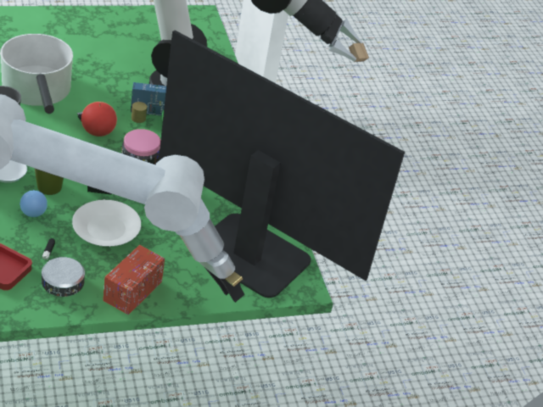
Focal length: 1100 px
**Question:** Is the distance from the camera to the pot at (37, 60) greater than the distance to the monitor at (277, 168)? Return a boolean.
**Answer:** True

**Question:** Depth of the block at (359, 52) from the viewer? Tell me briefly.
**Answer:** 2.48m, roughly.

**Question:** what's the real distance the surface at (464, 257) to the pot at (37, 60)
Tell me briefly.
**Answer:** Close to 1.71m.

